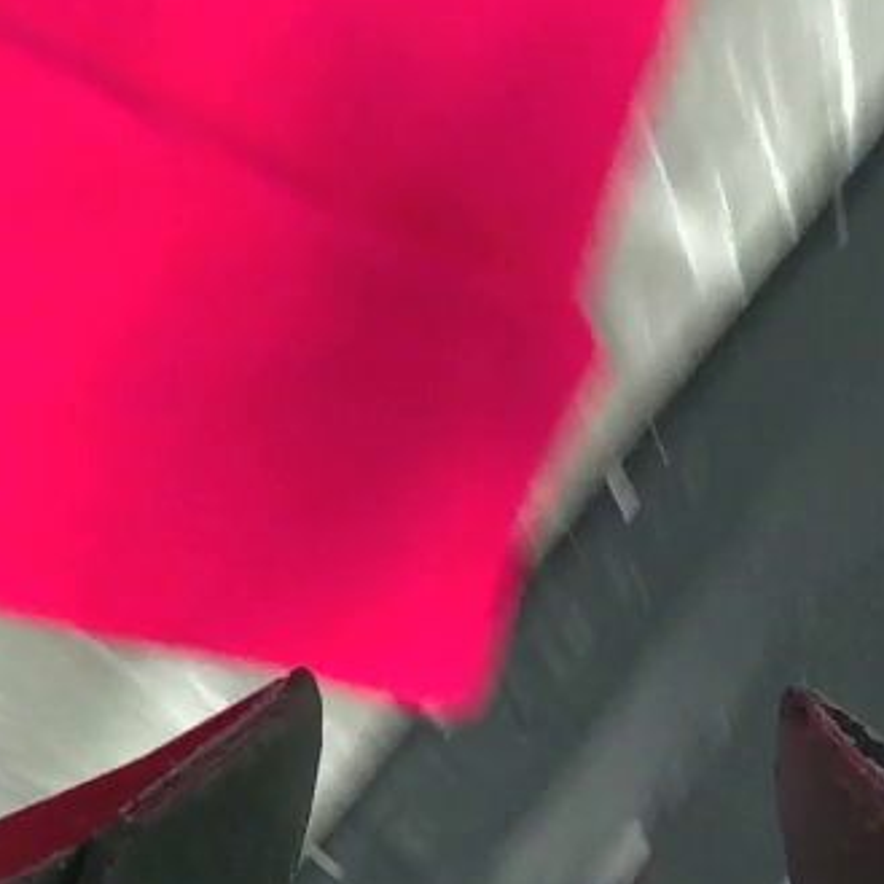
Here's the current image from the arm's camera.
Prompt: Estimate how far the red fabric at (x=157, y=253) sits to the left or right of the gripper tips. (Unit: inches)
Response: 2.6 in to the left.

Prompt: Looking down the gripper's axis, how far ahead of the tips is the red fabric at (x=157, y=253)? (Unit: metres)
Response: Roughly 0.072 m.

